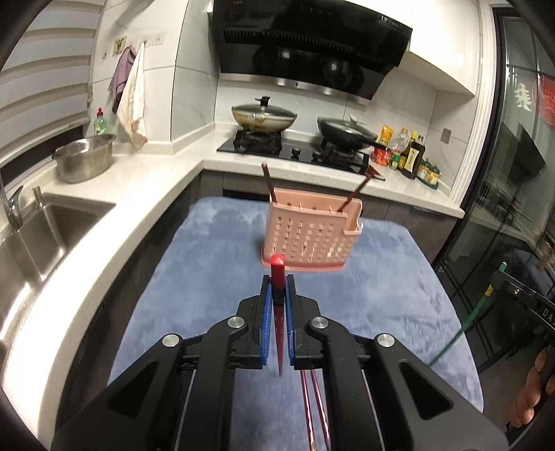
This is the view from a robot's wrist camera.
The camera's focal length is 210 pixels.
Out of the pink perforated utensil basket seen at (310, 234) and the red chopstick seen at (278, 271), the one further from the camera is the pink perforated utensil basket.
From where the picture was taken, the blue cloth seen at (215, 278) is about 382 mm away.
The z-distance from the camera to the white counter seen at (146, 180) is 528 mm.
The estimated depth of the spot at (453, 251) from the camera is 977 mm.
Between the spot at (377, 299) and the spot at (151, 317), the one that comes first in depth is the spot at (151, 317).
The z-distance from the camera to the spot at (412, 267) is 490 mm.
The distance from the camera to the spot at (122, 296) is 334 mm.
